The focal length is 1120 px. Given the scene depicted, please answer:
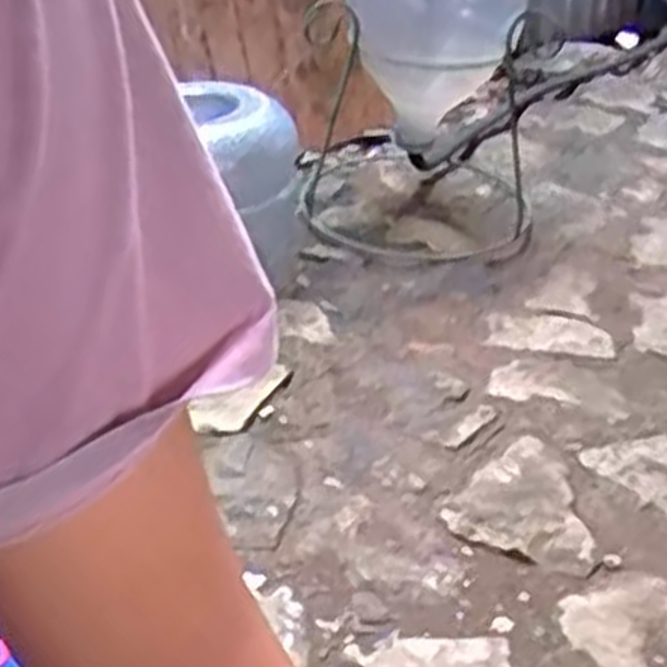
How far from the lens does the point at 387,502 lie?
47.61 inches

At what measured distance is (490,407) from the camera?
1.327 metres

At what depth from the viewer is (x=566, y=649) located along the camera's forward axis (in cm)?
103.7

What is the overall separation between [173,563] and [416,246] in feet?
4.094

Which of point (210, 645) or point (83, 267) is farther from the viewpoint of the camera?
point (210, 645)

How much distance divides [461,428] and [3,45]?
1.041 m

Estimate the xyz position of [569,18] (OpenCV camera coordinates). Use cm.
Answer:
(50.4, -67.2, 241.3)

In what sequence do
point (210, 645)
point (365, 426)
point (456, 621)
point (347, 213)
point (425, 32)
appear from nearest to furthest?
point (210, 645) → point (456, 621) → point (365, 426) → point (425, 32) → point (347, 213)

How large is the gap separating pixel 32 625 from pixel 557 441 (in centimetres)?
97.7

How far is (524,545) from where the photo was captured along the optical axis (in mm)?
1139

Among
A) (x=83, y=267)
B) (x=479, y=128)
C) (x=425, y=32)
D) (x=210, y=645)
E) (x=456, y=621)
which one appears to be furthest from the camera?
(x=479, y=128)

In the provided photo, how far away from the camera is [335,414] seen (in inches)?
51.45

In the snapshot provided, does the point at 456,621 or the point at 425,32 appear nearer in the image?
the point at 456,621

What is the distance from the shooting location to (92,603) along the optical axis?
0.392 m

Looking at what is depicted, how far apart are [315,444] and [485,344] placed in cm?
34.1

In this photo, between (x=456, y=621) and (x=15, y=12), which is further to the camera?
(x=456, y=621)

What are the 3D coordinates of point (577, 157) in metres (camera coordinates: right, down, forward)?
(0.427, -0.309, 1.986)

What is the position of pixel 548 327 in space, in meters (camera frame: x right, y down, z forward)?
(0.276, -0.008, 1.455)

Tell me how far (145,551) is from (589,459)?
94.0 cm

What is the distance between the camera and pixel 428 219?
64.68 inches

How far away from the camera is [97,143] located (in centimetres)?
30.2

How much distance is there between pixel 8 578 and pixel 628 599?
0.825m

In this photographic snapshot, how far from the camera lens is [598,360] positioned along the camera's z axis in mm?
1424
